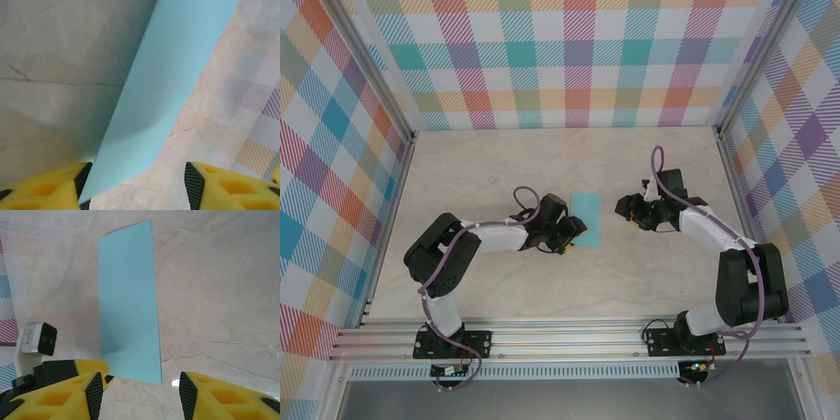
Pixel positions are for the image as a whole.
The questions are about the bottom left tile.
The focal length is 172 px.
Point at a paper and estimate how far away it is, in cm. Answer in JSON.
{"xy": [126, 301], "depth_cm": 22.8}
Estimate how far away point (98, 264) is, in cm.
25.7
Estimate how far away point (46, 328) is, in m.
0.24
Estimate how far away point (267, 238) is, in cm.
12.2
